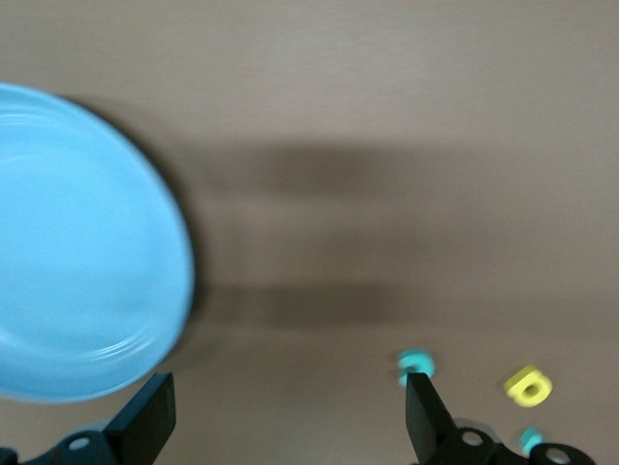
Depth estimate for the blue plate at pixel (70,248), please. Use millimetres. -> about 254 mm
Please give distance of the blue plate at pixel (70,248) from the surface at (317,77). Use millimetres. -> about 188 mm
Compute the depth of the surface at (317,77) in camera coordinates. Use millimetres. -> about 223 mm
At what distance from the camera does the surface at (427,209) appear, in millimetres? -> about 242 mm
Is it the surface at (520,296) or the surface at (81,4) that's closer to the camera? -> the surface at (81,4)
